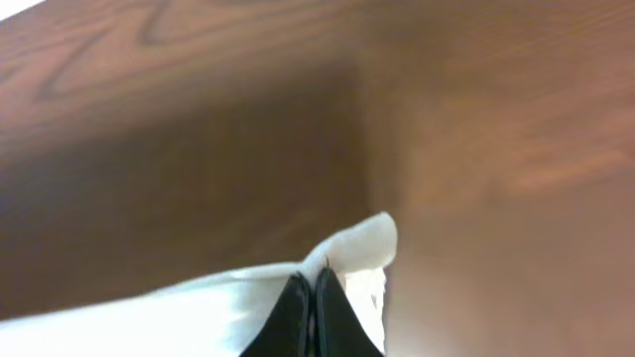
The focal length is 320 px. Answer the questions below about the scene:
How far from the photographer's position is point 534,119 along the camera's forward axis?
26.8 cm

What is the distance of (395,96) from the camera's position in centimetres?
28.9

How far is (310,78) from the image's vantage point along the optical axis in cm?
30.4

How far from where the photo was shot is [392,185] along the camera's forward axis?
0.934 ft

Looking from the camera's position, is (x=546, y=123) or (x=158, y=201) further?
(x=158, y=201)

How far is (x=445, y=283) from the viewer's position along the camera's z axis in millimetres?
272

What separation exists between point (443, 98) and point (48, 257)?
17.03 inches

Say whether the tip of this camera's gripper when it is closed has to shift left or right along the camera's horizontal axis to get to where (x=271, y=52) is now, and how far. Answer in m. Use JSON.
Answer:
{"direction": "left", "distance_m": 0.042}

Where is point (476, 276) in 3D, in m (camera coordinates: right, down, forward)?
(0.136, 0.083, 0.268)

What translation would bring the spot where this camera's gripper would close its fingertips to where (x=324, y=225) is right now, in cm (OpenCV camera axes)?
(1.0, 0.9, 19.8)

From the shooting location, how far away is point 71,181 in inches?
13.51

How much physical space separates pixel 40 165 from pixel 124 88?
0.427 feet

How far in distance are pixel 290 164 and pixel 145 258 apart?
17.6cm

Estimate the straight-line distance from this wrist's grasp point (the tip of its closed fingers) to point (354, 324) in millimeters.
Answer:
33

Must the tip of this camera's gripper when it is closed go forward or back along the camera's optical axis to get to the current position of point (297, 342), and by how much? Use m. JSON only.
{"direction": "back", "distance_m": 0.037}

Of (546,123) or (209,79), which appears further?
(209,79)

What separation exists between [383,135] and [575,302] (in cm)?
20.4

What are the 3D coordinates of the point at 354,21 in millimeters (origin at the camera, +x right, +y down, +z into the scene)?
(37, -146, 300)

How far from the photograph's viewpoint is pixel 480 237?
269 mm

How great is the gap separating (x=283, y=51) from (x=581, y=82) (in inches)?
10.20

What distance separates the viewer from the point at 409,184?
0.282 m

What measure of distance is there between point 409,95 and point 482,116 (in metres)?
0.064

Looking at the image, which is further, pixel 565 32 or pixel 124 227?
pixel 124 227

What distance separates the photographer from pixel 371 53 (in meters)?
0.295

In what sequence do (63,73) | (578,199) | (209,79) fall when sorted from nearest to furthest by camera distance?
1. (578,199)
2. (209,79)
3. (63,73)

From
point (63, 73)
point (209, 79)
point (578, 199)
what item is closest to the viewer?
point (578, 199)

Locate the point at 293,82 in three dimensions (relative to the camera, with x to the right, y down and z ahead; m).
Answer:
(-0.020, -0.090, 0.307)
